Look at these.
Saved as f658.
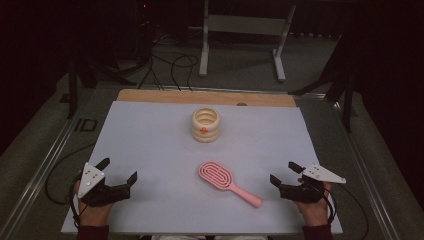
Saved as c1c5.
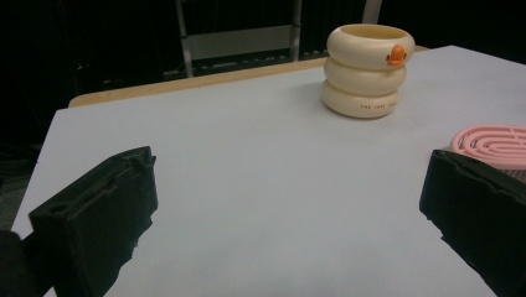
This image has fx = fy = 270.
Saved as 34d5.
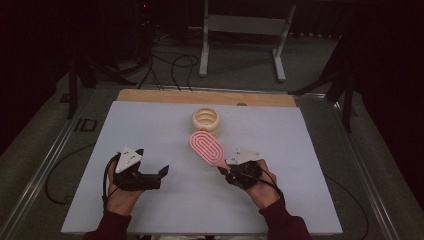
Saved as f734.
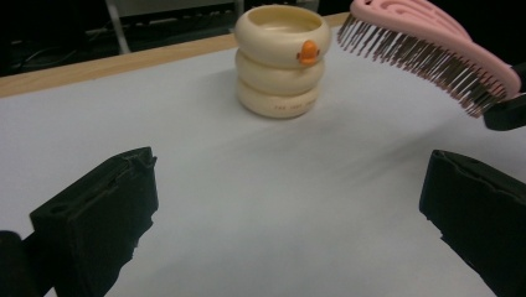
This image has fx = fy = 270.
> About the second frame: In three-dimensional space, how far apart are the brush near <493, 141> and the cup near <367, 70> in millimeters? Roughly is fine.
Estimated: 142 millimeters.
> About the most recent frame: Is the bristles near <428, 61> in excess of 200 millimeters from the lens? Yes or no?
No.
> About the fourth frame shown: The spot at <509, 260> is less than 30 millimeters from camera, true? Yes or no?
No.
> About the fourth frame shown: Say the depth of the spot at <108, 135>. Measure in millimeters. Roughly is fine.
282 millimeters.
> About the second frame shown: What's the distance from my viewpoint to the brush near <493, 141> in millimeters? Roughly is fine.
Roughly 257 millimeters from the viewpoint.
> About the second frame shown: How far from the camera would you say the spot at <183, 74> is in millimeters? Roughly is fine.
It's 1852 millimeters away.
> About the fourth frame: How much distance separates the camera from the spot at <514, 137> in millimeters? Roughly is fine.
Approximately 320 millimeters.
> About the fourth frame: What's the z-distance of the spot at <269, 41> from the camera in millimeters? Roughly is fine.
Estimated at 253 millimeters.
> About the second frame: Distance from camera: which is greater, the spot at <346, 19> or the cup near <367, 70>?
The farther one is the spot at <346, 19>.
